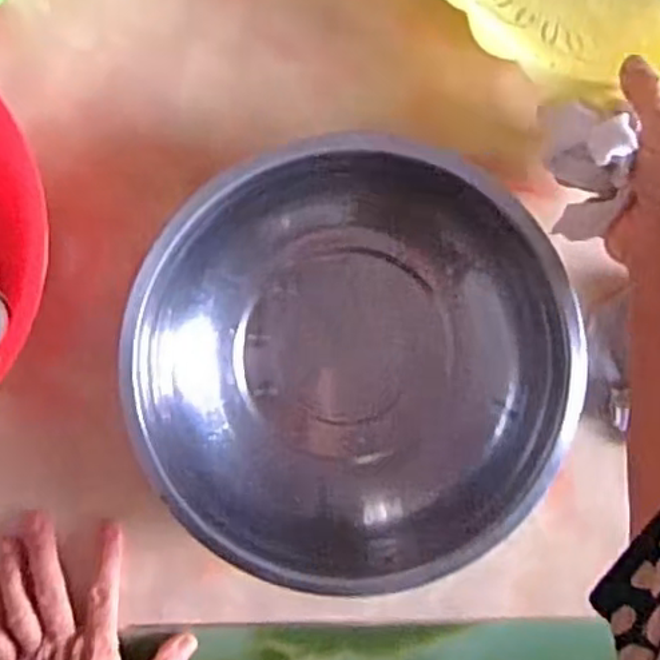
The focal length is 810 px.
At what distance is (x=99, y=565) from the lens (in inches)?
21.18

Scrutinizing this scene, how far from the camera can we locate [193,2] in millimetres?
514

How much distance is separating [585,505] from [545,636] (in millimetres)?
94

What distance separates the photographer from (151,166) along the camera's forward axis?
20.65 inches

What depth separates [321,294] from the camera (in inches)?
20.65

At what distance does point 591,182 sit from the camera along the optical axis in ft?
1.569

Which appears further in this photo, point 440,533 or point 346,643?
point 346,643

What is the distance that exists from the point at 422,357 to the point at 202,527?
172 millimetres

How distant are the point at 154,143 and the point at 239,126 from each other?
2.23 inches

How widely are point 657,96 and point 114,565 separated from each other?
0.432 metres

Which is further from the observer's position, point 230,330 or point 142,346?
point 230,330

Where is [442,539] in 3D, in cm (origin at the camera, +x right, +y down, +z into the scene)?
(6.8, 12.6, 49.2)

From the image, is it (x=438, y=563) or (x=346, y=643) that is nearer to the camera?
(x=438, y=563)

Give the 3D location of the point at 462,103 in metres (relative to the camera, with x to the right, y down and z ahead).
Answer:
(0.085, -0.145, 0.517)

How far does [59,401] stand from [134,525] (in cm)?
9.7

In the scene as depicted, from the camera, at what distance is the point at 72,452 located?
543 mm

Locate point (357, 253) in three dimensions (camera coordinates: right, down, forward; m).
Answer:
(0.017, -0.049, 0.511)

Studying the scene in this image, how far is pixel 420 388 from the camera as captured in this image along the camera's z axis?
1.718 ft

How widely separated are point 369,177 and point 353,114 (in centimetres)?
6.5

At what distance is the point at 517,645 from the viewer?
55.5cm

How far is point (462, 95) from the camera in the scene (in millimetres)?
516
